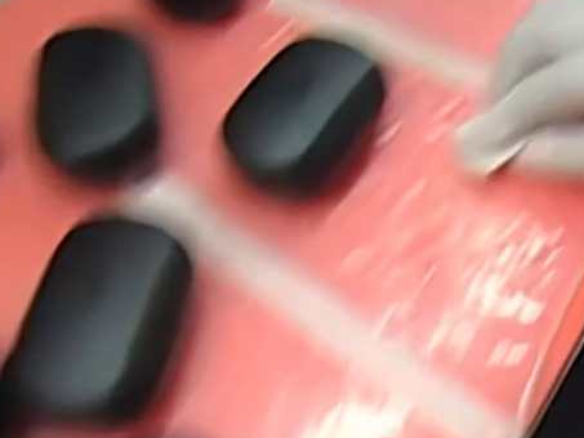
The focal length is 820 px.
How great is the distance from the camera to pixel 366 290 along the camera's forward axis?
1.107 feet

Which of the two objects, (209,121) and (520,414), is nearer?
(520,414)

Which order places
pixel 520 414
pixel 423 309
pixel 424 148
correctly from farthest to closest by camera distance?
pixel 424 148
pixel 423 309
pixel 520 414

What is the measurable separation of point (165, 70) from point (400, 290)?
15.4 centimetres

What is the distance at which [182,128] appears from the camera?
382mm

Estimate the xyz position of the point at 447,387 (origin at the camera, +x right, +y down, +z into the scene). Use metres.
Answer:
(0.059, 0.064, 0.311)

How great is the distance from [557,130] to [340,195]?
0.315 ft

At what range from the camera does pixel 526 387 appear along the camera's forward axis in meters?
0.306

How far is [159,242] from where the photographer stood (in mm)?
330

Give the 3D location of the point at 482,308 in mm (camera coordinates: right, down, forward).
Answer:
(77, 36, 330)

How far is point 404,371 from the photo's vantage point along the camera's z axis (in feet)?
1.033

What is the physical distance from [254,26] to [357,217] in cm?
12.3

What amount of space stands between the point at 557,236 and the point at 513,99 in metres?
0.061

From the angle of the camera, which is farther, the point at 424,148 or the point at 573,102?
the point at 424,148

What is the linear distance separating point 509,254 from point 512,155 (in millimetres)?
44

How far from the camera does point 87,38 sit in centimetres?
38.3

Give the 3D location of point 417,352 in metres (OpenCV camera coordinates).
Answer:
(0.049, 0.052, 0.320)

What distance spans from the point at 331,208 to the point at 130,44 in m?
0.126

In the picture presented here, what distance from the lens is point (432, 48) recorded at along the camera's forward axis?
0.408 m

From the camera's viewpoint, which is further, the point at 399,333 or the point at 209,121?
the point at 209,121

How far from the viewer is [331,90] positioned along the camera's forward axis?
1.167 ft

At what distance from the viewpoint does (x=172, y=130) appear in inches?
14.92

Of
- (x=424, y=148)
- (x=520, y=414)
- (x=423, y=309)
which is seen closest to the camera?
(x=520, y=414)
